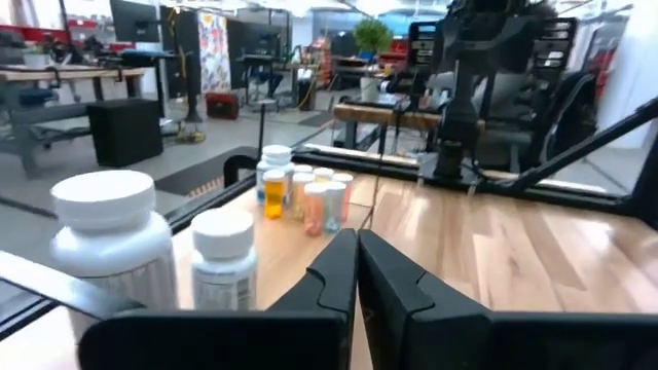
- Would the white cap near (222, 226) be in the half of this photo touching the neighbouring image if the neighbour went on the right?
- No.
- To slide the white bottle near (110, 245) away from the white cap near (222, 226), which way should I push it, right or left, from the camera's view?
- Left.
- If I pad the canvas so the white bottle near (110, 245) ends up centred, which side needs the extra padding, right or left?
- Left.
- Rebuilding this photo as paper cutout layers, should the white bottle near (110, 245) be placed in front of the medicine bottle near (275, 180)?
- Yes.
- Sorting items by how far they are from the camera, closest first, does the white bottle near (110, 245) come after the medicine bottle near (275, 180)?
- No.
